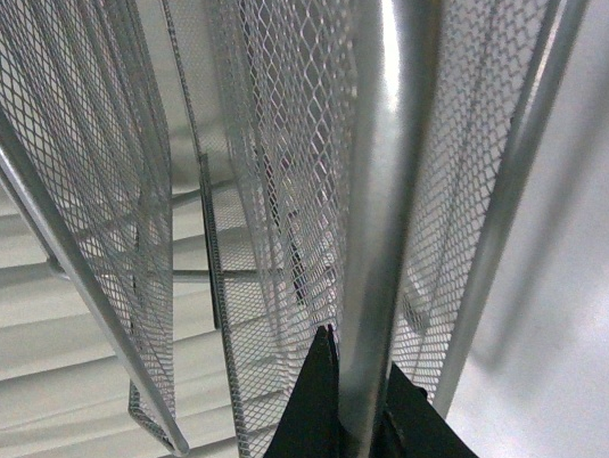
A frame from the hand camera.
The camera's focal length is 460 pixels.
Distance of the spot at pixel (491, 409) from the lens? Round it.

22 centimetres.

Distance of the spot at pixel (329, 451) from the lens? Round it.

7 centimetres.

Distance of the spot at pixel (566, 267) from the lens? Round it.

15 centimetres.

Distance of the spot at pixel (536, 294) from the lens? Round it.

17 centimetres.

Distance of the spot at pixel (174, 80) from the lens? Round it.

41 centimetres.

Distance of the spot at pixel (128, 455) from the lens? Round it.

73 centimetres.

